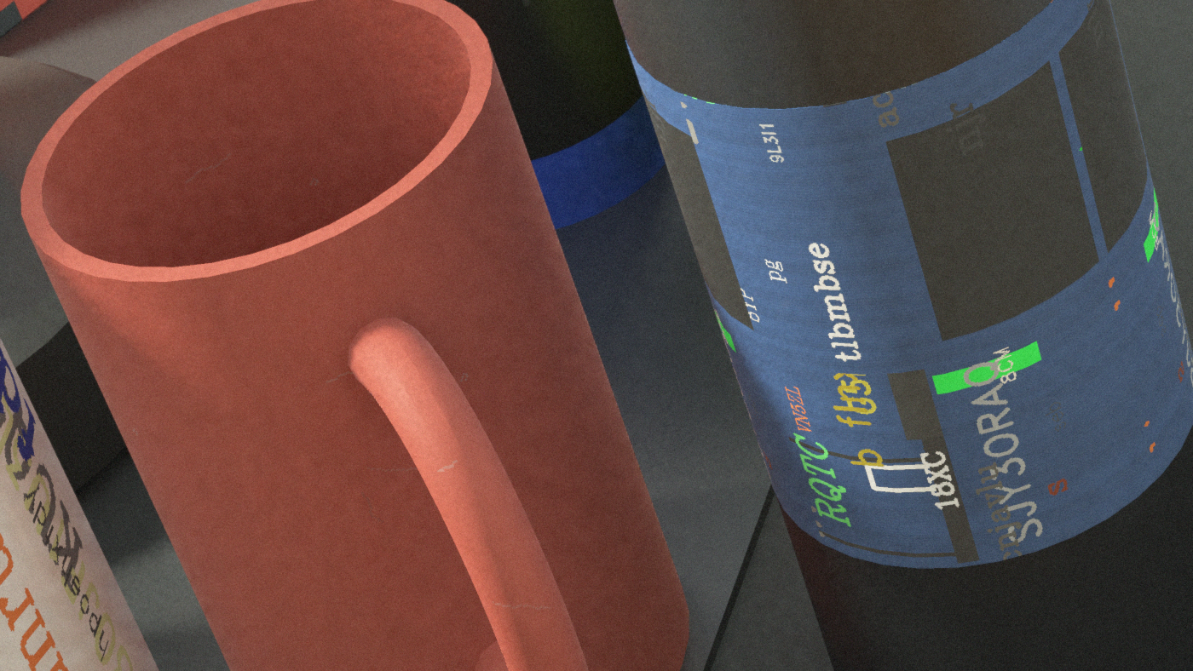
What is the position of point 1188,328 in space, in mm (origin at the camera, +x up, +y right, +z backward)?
(1, 92, -570)

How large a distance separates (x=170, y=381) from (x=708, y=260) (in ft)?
0.240

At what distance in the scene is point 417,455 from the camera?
1.500 feet

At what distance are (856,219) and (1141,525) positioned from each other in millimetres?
67

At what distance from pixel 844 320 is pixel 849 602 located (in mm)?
54

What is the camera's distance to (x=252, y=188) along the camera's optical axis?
532 millimetres

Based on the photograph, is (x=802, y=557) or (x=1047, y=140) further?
(x=802, y=557)

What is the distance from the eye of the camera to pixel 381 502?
489 mm

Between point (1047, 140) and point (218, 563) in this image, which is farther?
point (218, 563)

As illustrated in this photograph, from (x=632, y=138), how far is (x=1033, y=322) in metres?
0.187

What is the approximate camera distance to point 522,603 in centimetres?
45.8

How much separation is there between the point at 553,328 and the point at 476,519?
0.051 meters

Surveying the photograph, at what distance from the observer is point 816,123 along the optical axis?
1.437ft

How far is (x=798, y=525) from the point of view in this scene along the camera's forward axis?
0.495 m

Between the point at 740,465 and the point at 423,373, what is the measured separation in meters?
0.120

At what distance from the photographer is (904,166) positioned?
441 mm

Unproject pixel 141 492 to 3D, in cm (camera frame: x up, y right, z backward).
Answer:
(-2.6, -7.6, -61.0)

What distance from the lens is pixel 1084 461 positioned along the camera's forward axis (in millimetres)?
472

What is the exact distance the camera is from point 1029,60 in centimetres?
44.0

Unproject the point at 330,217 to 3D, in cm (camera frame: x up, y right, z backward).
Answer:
(1.7, -3.9, -53.8)
